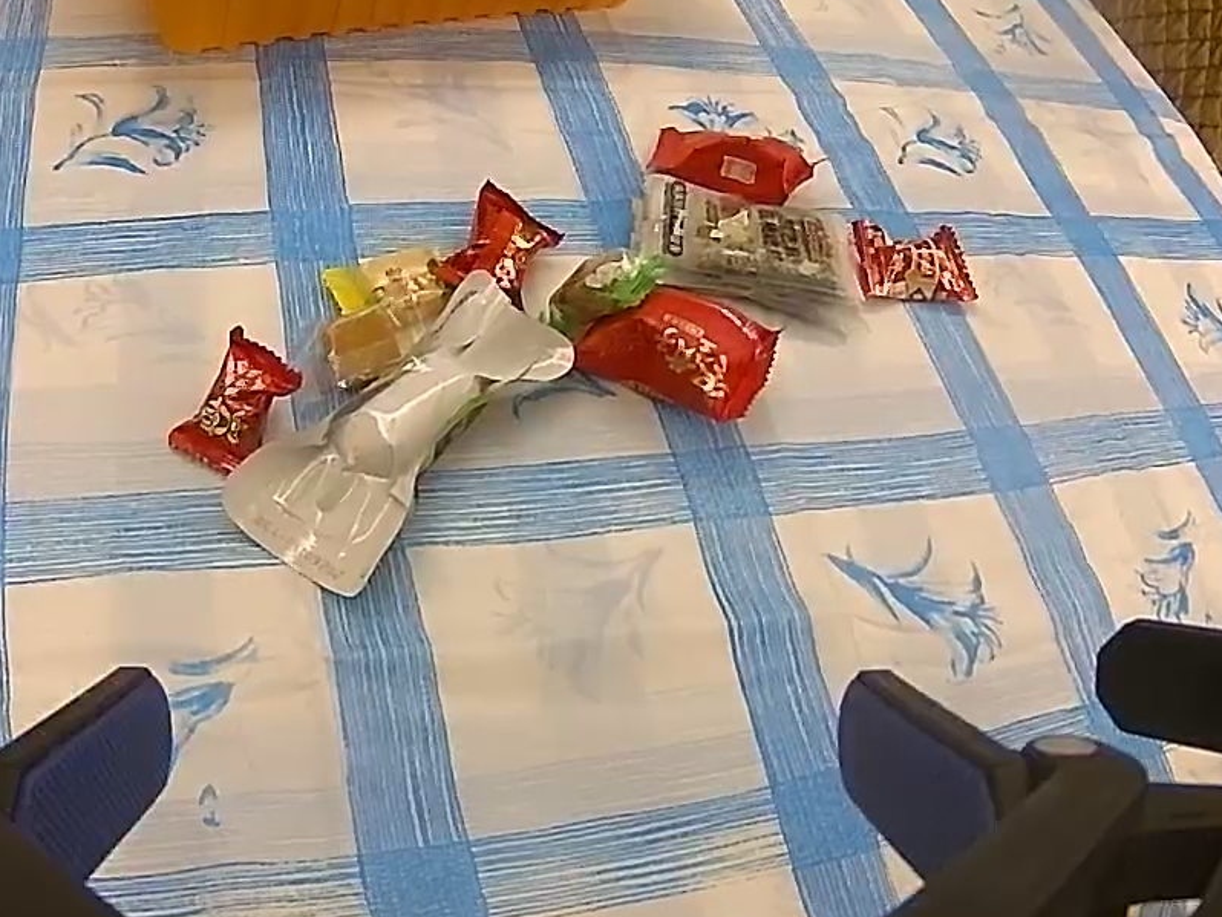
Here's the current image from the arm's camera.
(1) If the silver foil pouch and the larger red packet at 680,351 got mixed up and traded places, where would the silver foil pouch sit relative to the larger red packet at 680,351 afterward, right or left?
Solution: right
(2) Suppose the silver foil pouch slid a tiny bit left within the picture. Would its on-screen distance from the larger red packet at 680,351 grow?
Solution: yes
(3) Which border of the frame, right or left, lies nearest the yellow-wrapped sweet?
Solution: left
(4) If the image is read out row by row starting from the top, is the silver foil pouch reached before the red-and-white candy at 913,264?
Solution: no
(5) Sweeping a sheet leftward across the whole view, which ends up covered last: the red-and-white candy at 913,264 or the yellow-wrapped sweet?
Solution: the yellow-wrapped sweet
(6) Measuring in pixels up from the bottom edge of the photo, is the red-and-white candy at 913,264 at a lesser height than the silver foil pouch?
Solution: no
